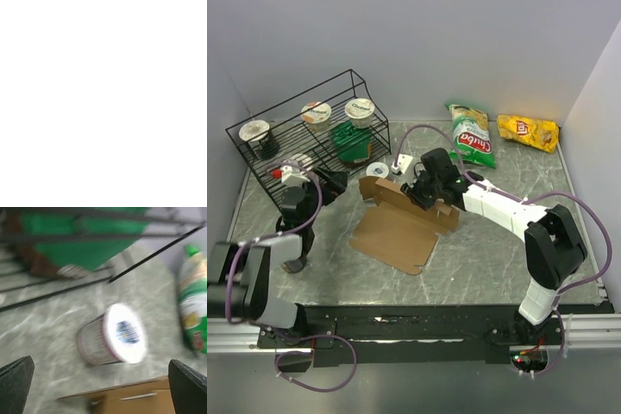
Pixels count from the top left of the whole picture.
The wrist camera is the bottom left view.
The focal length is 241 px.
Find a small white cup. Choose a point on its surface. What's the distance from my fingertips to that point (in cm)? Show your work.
Where the fingertips would meet: pixel (99, 363), depth ≈ 14.9 cm
Small white cup: pixel (113, 337), depth ≈ 25.9 cm
Ahead = object depth - fingertip depth = 25.9 - 14.9 = 11.0 cm
Right of the fingertips ≈ 1.0 cm
Down from the fingertips ≈ -1.6 cm
Total distance = sqrt(ahead^2 + right^2 + down^2) = sqrt(11.0^2 + 1.0^2 + (-1.6)^2) = 11.2 cm
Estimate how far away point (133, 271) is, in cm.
47.2
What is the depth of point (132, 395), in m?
0.251
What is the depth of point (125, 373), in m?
0.361
